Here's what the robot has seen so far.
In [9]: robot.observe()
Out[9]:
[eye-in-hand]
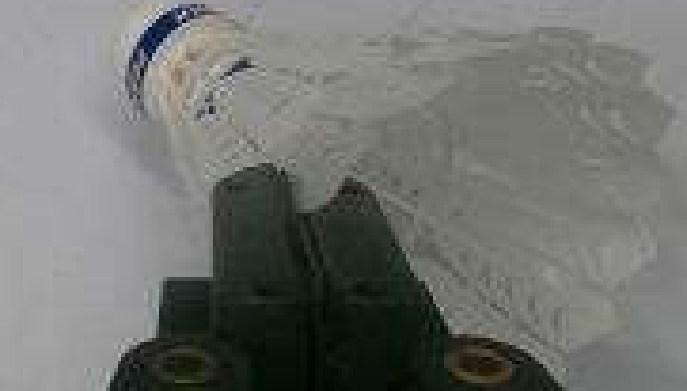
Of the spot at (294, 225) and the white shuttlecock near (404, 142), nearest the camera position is the spot at (294, 225).
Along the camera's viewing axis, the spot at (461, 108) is 5.0 inches out.
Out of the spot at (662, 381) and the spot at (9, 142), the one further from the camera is the spot at (9, 142).
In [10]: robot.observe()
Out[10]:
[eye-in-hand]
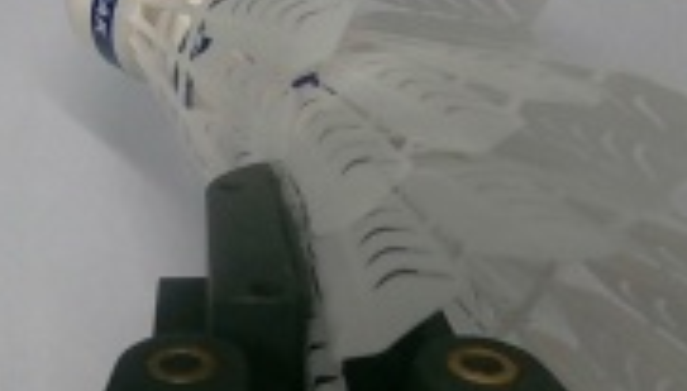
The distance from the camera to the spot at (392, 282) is 3.5 inches.
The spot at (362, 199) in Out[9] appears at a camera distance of 4.3 inches.
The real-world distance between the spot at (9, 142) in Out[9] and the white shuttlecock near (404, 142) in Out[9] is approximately 3.9 inches.
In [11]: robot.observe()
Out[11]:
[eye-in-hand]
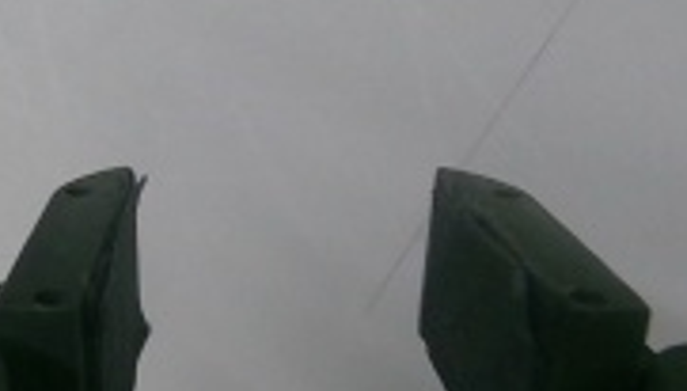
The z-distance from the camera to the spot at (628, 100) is 7.2 inches.
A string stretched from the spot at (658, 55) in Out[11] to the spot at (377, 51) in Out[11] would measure 2.3 inches.
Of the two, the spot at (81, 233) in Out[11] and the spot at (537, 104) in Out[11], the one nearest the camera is the spot at (81, 233) in Out[11].
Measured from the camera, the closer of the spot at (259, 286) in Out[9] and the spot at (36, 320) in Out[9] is the spot at (259, 286) in Out[9].
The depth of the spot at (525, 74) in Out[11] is 7.5 inches.
